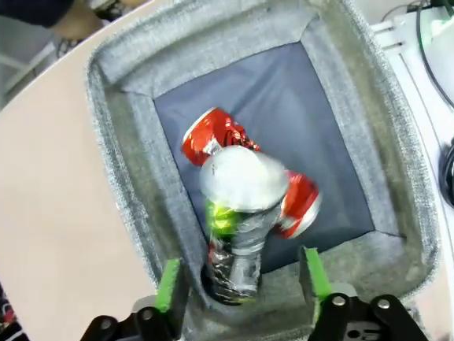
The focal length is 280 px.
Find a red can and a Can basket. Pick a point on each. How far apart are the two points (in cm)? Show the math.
Red can: at (215, 135), depth ≈ 22.5 cm
Can basket: at (127, 204), depth ≈ 20.9 cm
Offset in the image plane ≈ 8.6 cm
Depth offset = 22.5 − 20.9 = 1.6 cm
Distance = √(offset in the image plane² + depth offset²) = √(8.6² + 1.6²) = 8.7 cm
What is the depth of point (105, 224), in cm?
29.5
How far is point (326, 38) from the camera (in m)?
0.243
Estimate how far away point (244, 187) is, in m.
0.162
